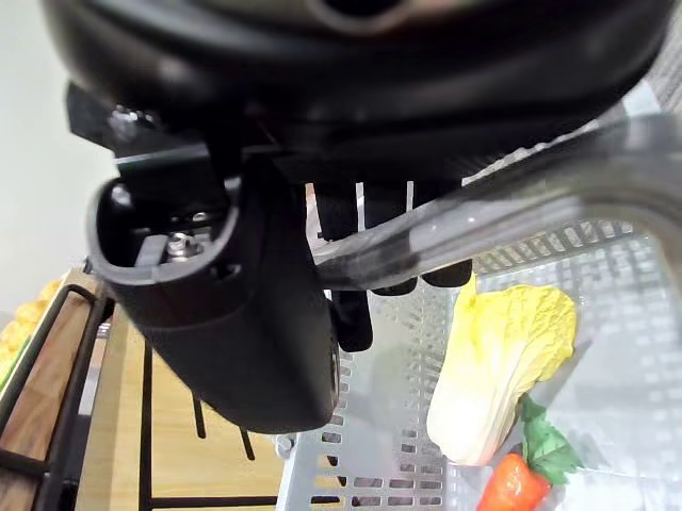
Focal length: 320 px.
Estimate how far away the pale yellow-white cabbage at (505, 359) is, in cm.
26.8
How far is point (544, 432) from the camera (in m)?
0.269
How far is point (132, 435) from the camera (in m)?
0.480
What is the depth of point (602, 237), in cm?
28.1
